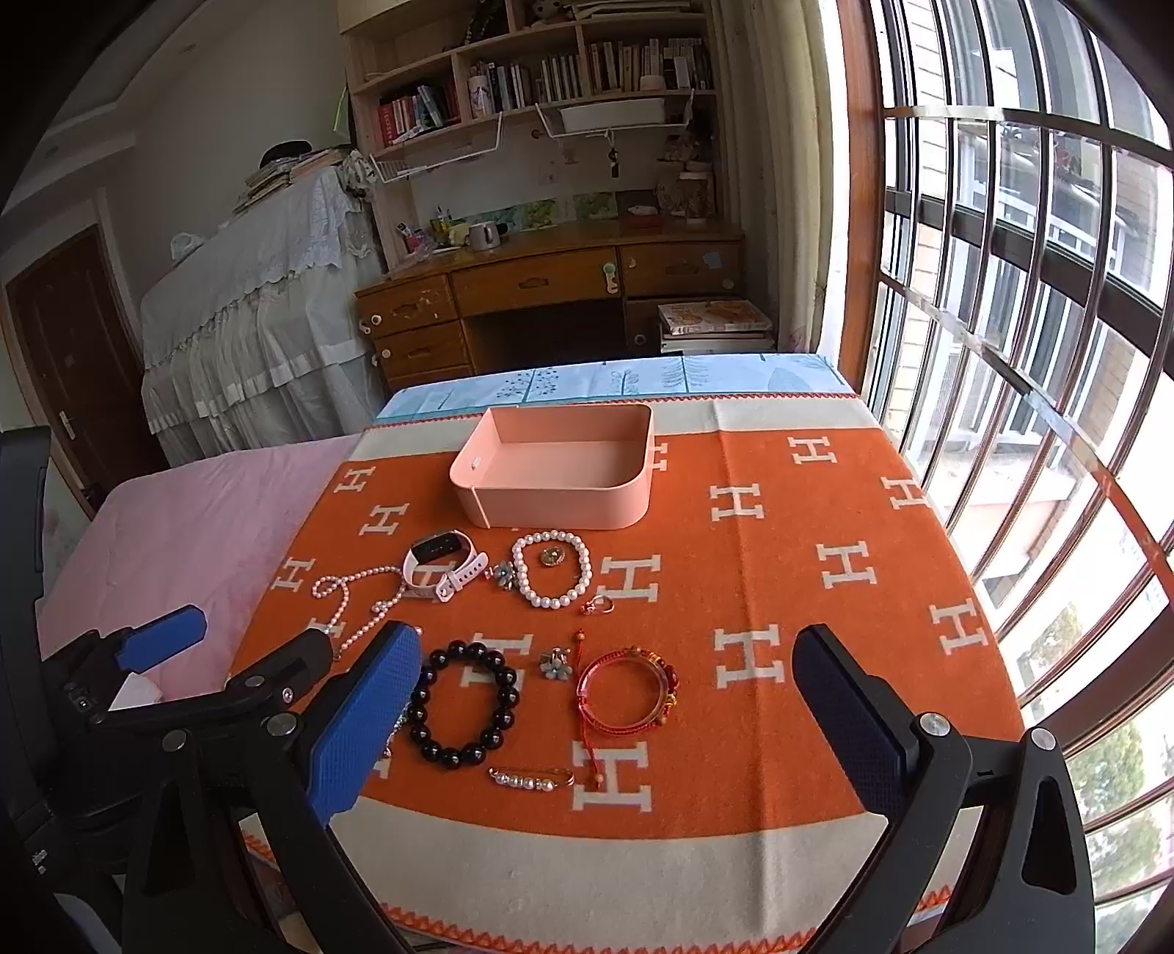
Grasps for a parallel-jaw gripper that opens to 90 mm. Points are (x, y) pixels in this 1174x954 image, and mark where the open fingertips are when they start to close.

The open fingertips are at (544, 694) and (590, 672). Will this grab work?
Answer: No

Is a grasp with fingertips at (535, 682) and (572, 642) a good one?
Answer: Yes

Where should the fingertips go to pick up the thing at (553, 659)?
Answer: [[528, 680], [587, 652]]

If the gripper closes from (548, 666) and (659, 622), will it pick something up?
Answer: No

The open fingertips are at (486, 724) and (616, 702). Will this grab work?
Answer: No

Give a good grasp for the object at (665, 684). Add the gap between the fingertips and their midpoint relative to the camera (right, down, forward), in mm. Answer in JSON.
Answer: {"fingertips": [[559, 704], [692, 674]], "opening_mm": 87, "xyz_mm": [12, 119, 271]}

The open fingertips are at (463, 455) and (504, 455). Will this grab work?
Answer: Yes

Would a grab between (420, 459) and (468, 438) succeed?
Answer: No

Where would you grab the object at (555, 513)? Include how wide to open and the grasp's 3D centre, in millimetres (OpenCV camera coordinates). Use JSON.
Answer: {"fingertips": [[443, 489], [503, 462]], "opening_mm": 66, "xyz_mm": [-132, -29, 432]}

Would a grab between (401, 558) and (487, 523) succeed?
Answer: No

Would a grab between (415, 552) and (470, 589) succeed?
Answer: Yes

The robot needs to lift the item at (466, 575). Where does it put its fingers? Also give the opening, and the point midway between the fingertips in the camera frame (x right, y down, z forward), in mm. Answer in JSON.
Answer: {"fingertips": [[401, 582], [494, 552]], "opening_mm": 87, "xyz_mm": [-136, 54, 364]}

